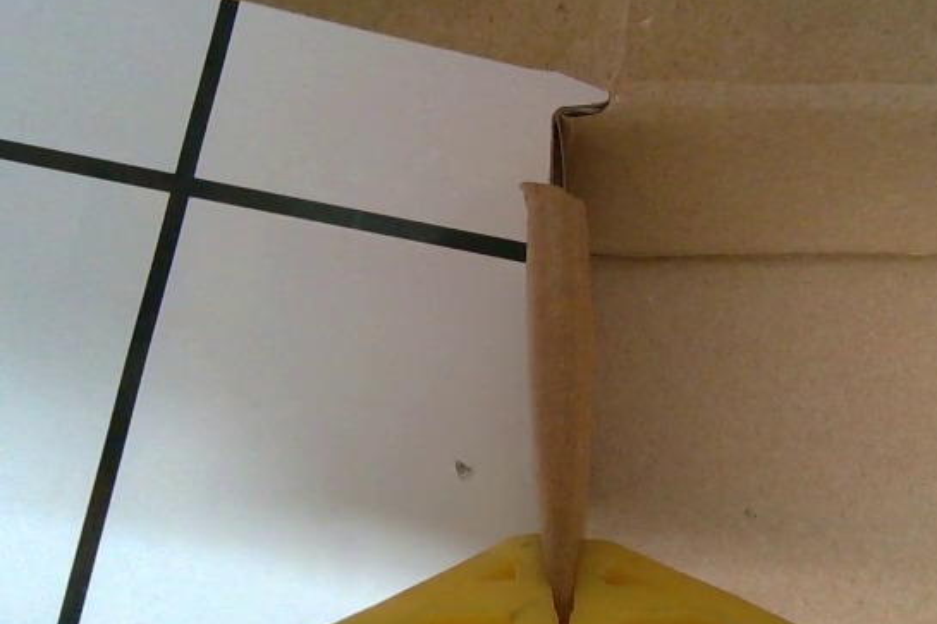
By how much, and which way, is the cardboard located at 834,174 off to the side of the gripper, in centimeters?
right by 5.2
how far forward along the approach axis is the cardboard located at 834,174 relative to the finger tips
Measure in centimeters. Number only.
5.7
